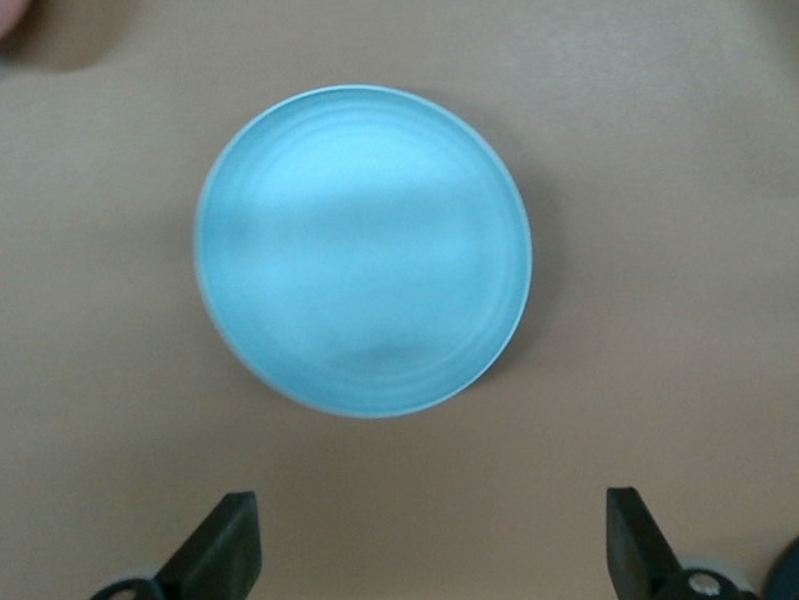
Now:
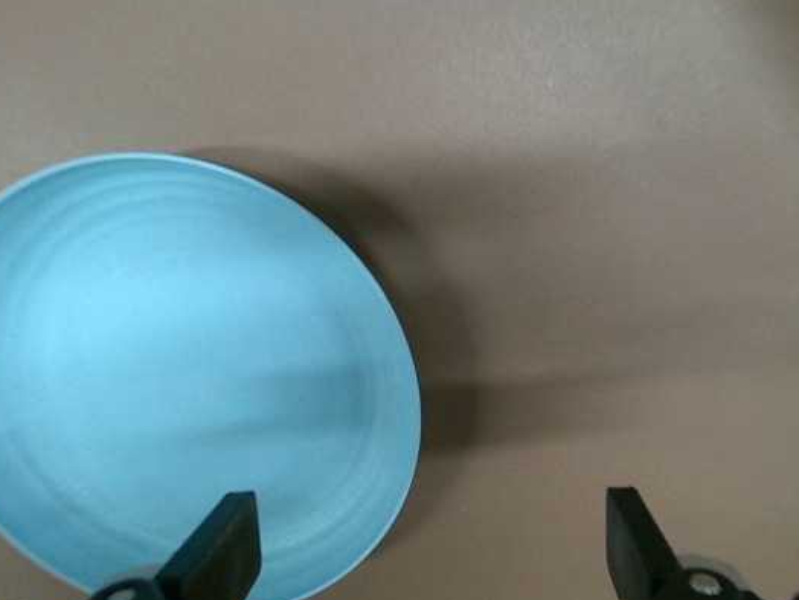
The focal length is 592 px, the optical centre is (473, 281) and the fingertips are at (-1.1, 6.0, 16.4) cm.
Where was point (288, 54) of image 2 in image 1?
[456, 26]
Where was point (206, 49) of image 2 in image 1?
[402, 20]
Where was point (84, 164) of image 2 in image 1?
[321, 92]
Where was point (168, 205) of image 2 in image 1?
[362, 124]
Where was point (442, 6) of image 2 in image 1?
out of view
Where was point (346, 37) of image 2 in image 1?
[495, 17]
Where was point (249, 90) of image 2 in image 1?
[428, 49]
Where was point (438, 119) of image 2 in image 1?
[550, 75]
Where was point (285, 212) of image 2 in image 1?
[447, 132]
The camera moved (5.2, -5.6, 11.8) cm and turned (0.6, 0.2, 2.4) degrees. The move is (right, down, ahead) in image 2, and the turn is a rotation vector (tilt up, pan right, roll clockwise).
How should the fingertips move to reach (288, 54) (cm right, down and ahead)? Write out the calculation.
Same point in image 1: (456, 26)
Lens distortion: small
Without the rotation = (456, 26) rotated by (-0.6, -0.2, -2.4) degrees = (444, 34)
Parallax in x = 444 - 288 = 156 px
Pixels from centre = 444 - 473 = -29 px
Depth = (focal length × move right - pixels from centre × move ahead) / parallax = (592 × 5.2 - (-29) × 11.8) / 156 = (3078.4 - (-342.2)) / 156 = 3420.6 / 156 = 21.9 cm
Right of the camera = (x - centre x) × depth / focal length = (288 - 473) × 21.9 / 592 = -6.8 cm
Down from the camera = (y - centre y) × depth / focal length = (54 - 281) × 21.9 / 592 = -8.4 cm
Offset = (right, down, depth) - fingertips = (-6.8, -8.4, 21.9) - (-1.1, 6.0, 16.4) = (-5.7, -14.4, 5.5) cm
Between the fingers? no
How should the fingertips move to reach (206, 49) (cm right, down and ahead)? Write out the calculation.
Same point in image 1: (402, 20)
Lens distortion: small
Without the rotation = (402, 20) rotated by (-0.6, -0.2, -2.4) degrees = (390, 30)
Parallax in x = 390 - 206 = 184 px
Pixels from centre = 390 - 473 = -83 px
Depth = (focal length × move right - pixels from centre × move ahead) / parallax = (592 × 5.2 - (-83) × 11.8) / 184 = (3078.4 - (-979.4)) / 184 = 4057.8 / 184 = 22.1 cm
Right of the camera ≈ -10.1 cm
Down from the camera ≈ -8.8 cm
Offset = (right, down, depth) - fingertips = (-10.1, -8.8, 22.1) - (-1.1, 6.0, 16.4) = (-9.0, -14.8, 5.7) cm
Between the fingers? no
